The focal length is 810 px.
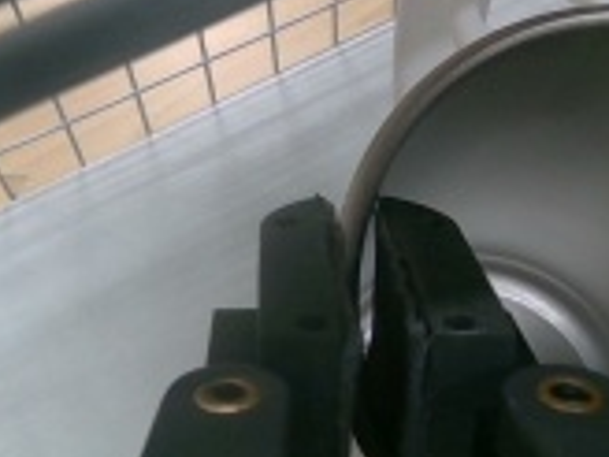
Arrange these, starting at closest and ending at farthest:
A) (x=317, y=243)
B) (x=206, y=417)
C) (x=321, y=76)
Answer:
(x=206, y=417)
(x=317, y=243)
(x=321, y=76)

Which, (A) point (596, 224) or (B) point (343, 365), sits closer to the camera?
(B) point (343, 365)

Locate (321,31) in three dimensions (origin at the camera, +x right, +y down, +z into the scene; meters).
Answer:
(0.006, -0.076, 0.311)

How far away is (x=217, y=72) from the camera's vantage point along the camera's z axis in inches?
11.74

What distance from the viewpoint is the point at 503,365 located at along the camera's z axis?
0.08 meters

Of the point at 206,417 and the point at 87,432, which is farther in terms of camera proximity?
the point at 87,432

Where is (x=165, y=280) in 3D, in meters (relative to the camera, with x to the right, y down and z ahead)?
(-0.042, 0.016, 0.242)

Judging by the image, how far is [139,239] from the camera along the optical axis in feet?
0.82

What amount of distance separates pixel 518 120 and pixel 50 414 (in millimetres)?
147

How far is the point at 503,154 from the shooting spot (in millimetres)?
165

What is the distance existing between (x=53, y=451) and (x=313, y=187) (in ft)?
0.36

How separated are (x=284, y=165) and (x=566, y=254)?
0.11 m

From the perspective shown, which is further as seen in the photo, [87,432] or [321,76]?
[321,76]

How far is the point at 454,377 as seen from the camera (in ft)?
0.26

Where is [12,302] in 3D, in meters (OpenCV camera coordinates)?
(-0.088, 0.022, 0.240)

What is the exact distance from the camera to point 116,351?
0.23 meters

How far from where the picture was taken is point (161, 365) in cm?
22.7

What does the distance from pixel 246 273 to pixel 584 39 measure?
0.13 metres

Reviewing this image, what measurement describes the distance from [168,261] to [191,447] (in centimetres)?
18.3

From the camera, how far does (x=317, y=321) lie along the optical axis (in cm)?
8.4

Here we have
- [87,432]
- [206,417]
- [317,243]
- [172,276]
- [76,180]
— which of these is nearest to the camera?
[206,417]

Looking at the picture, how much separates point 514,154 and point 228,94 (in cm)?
14.9

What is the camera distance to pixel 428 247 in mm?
98
